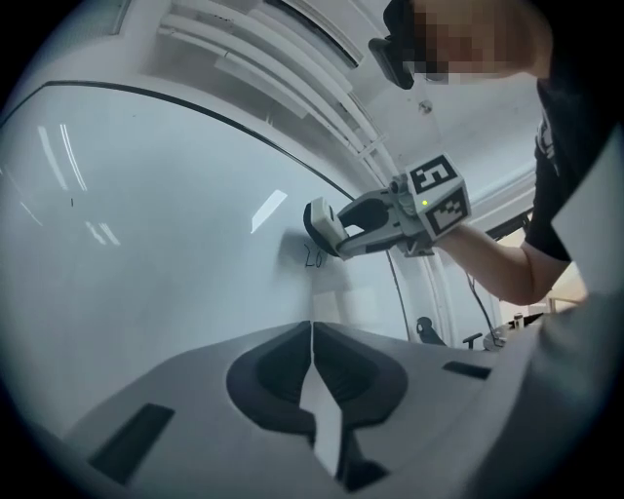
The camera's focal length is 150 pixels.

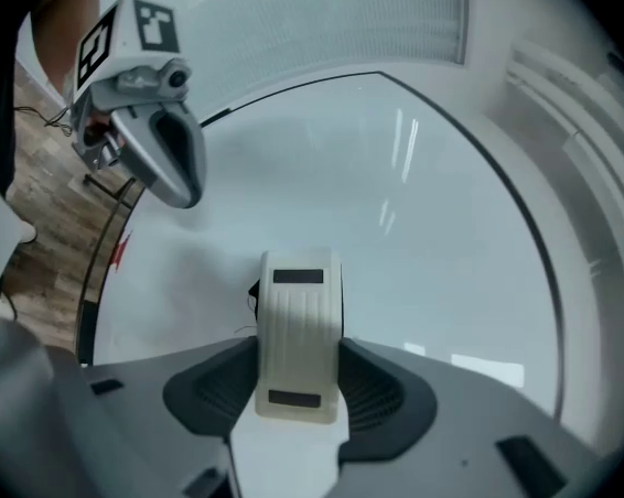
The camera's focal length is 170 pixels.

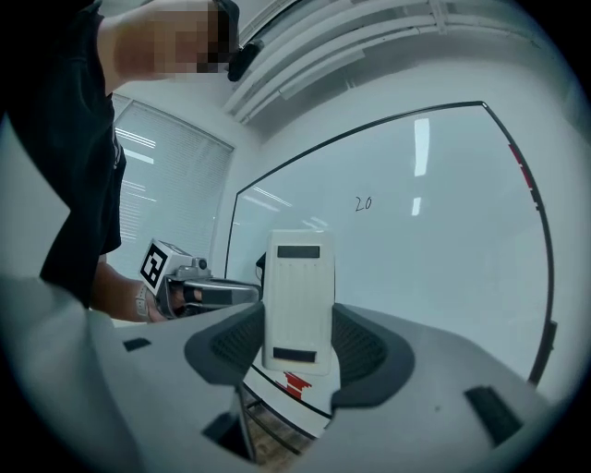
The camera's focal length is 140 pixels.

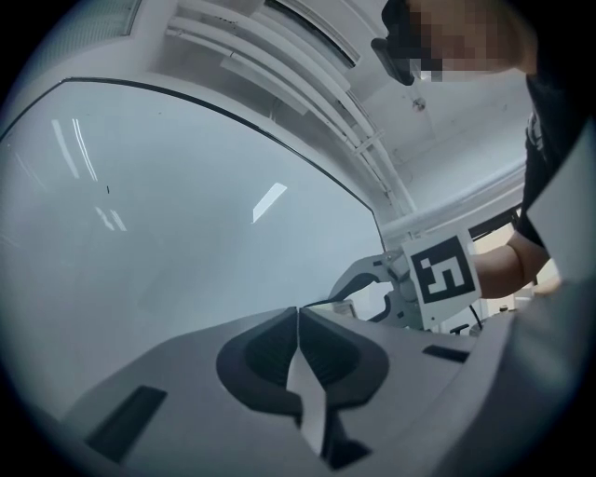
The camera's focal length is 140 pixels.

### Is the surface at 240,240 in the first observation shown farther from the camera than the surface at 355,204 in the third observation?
No.

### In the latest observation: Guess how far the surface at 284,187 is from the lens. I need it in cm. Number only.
27.0

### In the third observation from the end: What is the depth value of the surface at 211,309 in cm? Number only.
17.3

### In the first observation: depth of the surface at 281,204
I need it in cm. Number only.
24.7

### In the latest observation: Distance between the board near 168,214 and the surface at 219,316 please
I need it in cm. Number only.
12.3

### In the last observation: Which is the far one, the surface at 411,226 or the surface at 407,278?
surface at 411,226

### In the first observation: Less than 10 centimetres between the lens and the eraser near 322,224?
No.

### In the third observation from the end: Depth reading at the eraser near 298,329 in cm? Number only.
9.2

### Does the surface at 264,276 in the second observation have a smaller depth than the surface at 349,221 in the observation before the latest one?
Yes.

